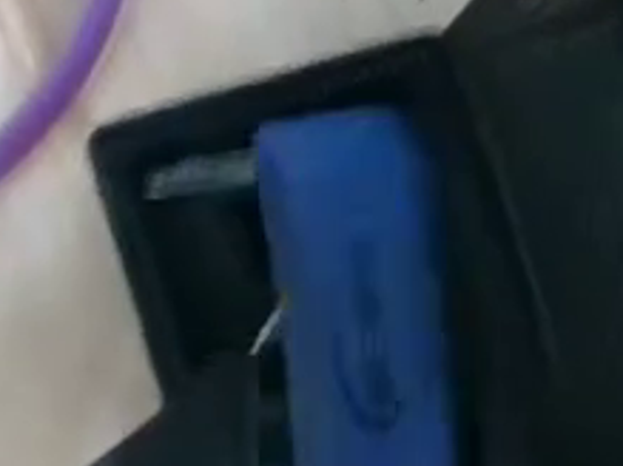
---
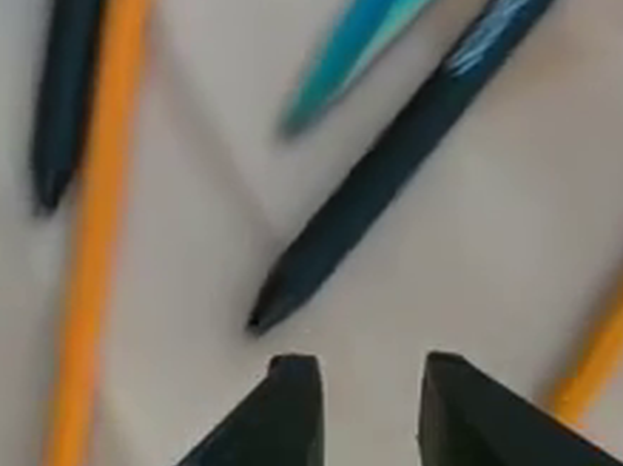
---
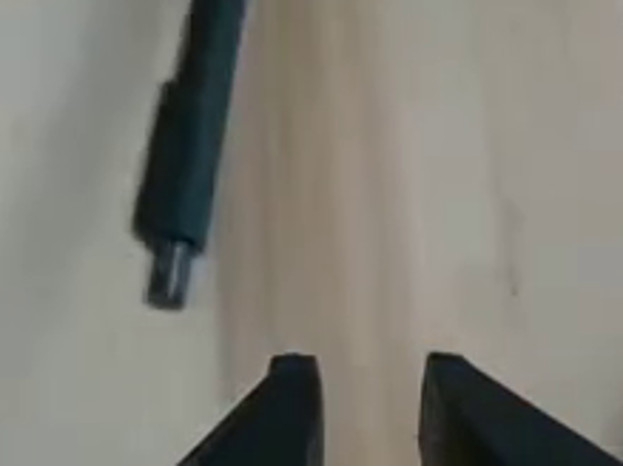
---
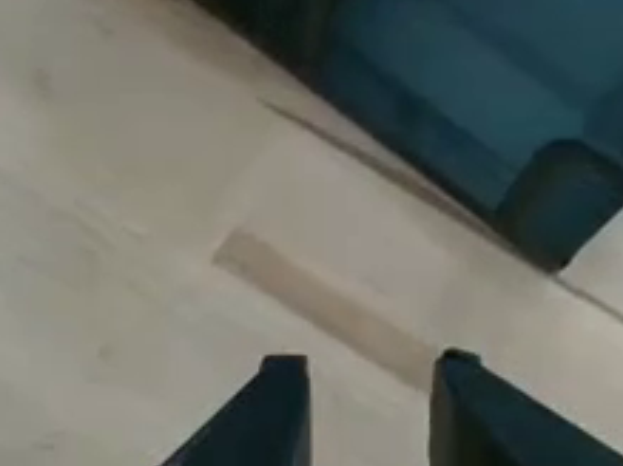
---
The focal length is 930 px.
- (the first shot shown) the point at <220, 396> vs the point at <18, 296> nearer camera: point at <220, 396>
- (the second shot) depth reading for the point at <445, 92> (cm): 17.5
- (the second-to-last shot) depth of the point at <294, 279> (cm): 16.2
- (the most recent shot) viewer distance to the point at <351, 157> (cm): 23.9
